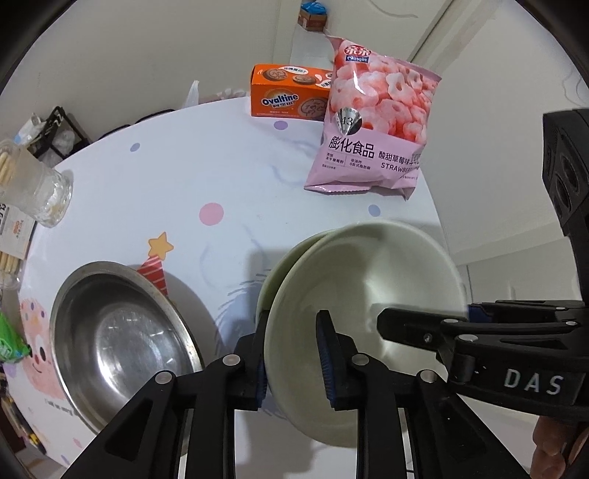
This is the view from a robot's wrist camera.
Find the depth of the surface at (212, 227). Roughly is fine. Tell me briefly. Answer: 212 millimetres from the camera.
Figure out the depth difference between the surface at (140, 161) and the closer surface at (353, 86)
Roughly is fine. Tell me briefly. Answer: 57 millimetres behind.
depth from camera for the surface at (203, 286)
Roughly is fine. Answer in a sentence. Answer: It's roughly 201 millimetres from the lens.
Based on this photo, what's the distance between the surface at (203, 286) and the surface at (267, 359)? Roughly is fine. Tell me briefly. Answer: Roughly 142 millimetres.
Can you tell how far the surface at (145, 133) is from the camera? Roughly is fine. Tell me briefly. Answer: 218 millimetres, roughly.
Does the surface at (267, 359) appear deeper in the image than the surface at (273, 224)? Answer: no
Estimate the real-world distance between the surface at (273, 224) and the surface at (212, 227). Roughly is fine. Answer in a sentence. Answer: My estimate is 61 millimetres.
